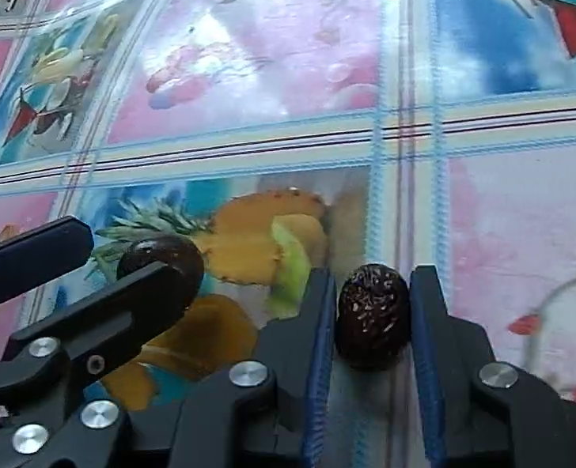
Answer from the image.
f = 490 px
Operator: Find a wrinkled dark red date. Give the pixel, then the depth in centimetres. Return JSON.
Robot: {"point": [371, 311], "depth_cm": 11.4}
